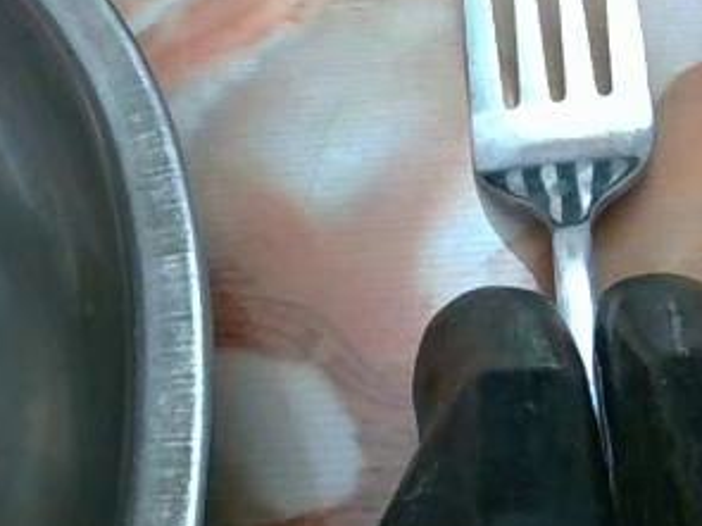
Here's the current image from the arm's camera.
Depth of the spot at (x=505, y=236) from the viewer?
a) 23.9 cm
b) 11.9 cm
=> b)
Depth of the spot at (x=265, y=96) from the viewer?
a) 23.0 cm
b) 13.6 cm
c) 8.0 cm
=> b)
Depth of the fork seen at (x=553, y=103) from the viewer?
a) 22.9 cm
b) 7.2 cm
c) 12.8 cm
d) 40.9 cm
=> c)
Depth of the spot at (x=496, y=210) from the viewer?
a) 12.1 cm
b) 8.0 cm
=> a)
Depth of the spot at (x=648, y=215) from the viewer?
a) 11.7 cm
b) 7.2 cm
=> a)
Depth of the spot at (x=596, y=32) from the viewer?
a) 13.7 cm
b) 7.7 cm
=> a)
